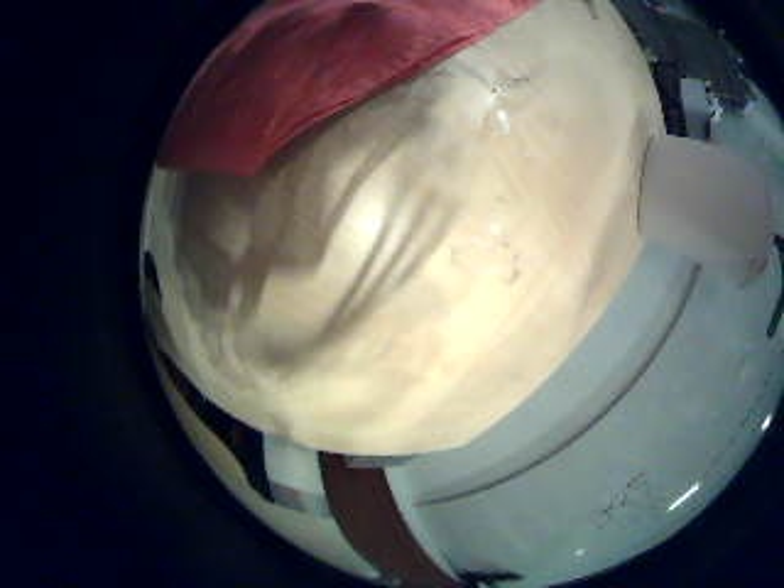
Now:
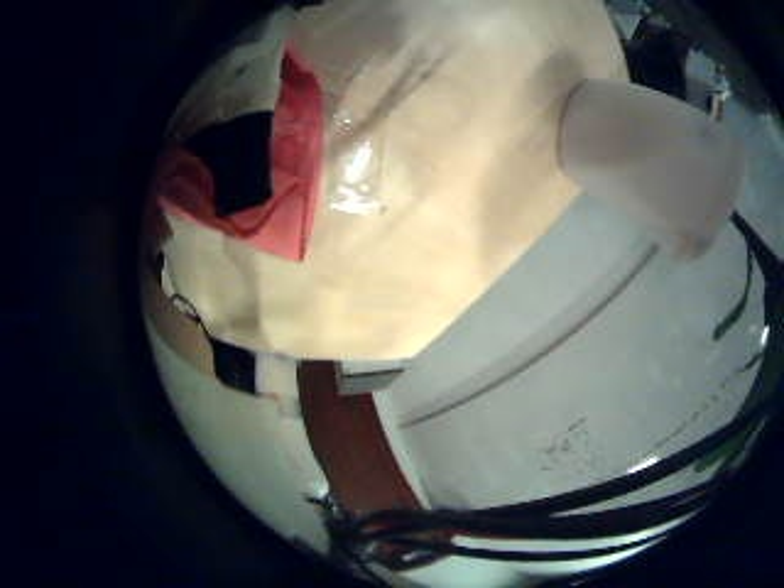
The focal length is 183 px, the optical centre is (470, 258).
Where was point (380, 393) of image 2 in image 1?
[394, 470]
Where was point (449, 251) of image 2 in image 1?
[551, 323]
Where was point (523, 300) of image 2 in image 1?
[567, 366]
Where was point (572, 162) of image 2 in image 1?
[652, 218]
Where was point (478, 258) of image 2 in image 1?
[569, 328]
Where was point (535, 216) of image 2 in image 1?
[614, 276]
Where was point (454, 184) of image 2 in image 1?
[577, 246]
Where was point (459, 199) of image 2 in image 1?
[576, 263]
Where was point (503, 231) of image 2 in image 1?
[593, 295]
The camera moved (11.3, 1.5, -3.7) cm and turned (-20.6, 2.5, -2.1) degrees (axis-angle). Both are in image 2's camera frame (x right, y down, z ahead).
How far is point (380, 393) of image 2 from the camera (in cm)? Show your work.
Same point in image 1: (394, 470)
Lens distortion: too large to triangulate
Depth by eye ≈ 119.1 cm
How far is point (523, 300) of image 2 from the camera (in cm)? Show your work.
Same point in image 1: (567, 366)
Lens distortion: too large to triangulate
Depth by eye ≈ 77.2 cm
